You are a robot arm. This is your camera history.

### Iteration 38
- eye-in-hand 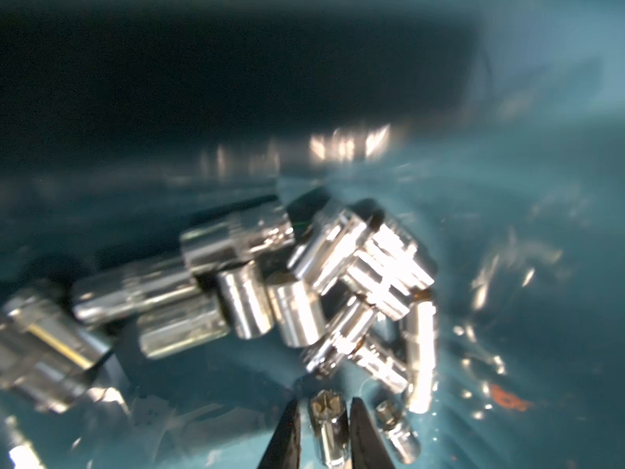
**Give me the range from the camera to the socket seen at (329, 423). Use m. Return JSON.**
{"answer_m": 0.087}

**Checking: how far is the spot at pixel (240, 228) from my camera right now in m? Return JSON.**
{"answer_m": 0.071}

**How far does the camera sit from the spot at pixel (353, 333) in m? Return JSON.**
{"answer_m": 0.082}


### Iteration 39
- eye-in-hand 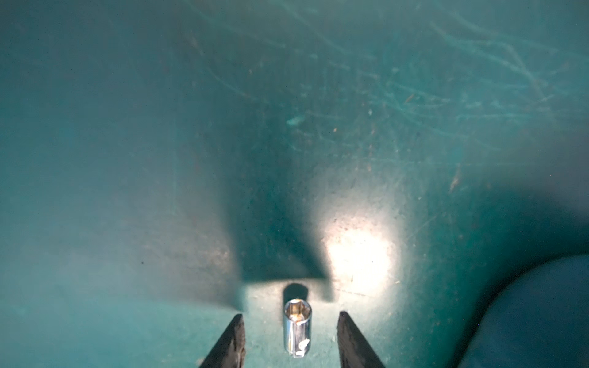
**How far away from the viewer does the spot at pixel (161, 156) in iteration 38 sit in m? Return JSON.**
{"answer_m": 0.067}


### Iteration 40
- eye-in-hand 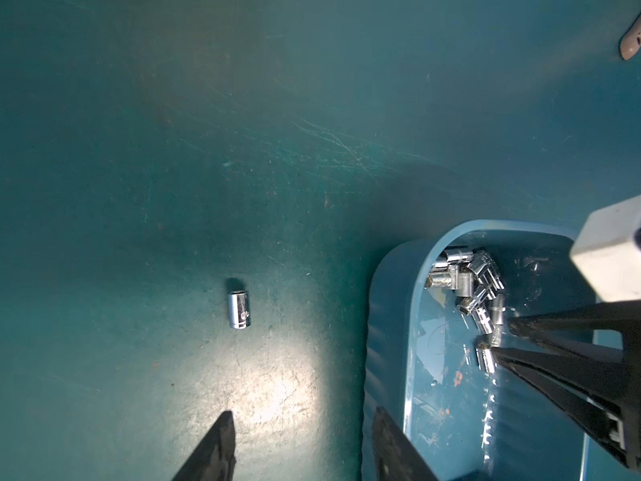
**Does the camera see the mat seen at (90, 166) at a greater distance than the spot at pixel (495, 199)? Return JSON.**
{"answer": false}

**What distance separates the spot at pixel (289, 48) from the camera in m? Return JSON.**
{"answer_m": 0.181}

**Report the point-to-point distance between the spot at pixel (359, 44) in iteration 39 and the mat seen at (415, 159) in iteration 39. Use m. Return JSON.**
{"answer_m": 0.044}

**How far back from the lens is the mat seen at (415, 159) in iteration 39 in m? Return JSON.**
{"answer_m": 0.080}

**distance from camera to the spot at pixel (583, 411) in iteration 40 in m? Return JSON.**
{"answer_m": 0.151}

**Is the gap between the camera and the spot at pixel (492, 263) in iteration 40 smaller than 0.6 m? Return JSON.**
{"answer": true}

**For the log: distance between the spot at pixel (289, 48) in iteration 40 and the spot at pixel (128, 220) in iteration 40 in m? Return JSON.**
{"answer_m": 0.143}

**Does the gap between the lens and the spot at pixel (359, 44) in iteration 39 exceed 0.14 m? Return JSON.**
{"answer": false}

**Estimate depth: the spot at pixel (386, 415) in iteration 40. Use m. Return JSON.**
{"answer_m": 0.086}

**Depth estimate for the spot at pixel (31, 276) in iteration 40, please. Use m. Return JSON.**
{"answer_m": 0.132}

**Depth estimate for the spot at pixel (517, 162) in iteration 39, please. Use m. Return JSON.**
{"answer_m": 0.083}

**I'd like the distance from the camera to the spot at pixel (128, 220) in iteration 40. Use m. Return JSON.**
{"answer_m": 0.148}

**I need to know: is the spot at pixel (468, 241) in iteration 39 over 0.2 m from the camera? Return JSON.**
{"answer": false}

